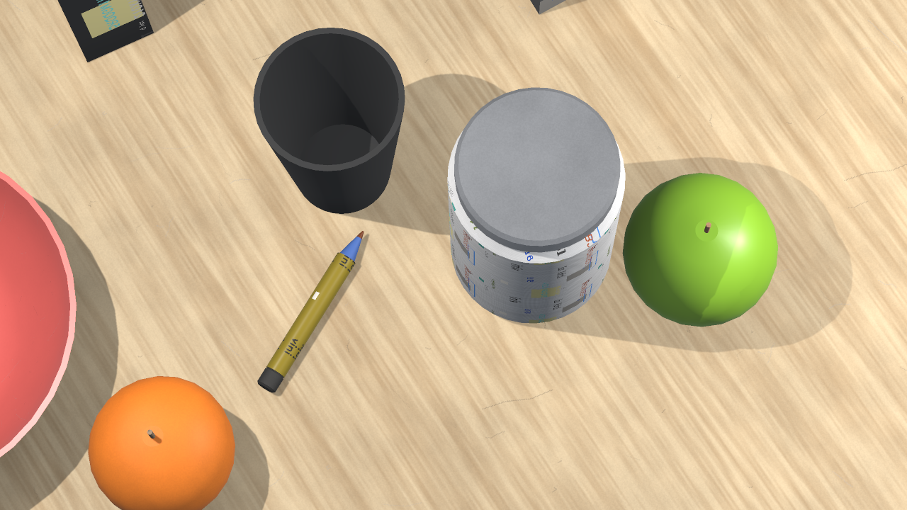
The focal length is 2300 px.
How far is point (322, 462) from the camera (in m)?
1.167
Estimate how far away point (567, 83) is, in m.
1.219
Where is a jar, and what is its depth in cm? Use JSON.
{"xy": [534, 204], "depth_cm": 105.2}
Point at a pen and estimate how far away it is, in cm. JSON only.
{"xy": [310, 316], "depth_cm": 117.6}
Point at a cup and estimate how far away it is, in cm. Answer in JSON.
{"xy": [332, 115], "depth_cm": 119.9}
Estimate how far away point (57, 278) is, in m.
1.155
